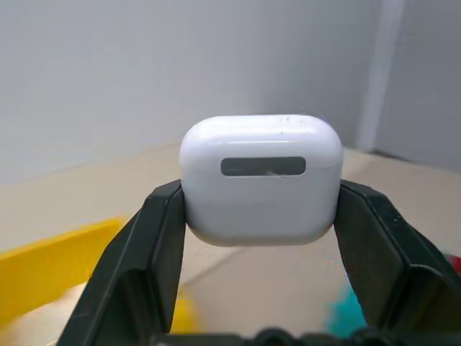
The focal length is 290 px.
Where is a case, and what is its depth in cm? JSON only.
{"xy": [260, 177], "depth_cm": 8.3}
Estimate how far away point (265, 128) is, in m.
0.082
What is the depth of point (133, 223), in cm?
7.1
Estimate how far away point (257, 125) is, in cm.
8.3
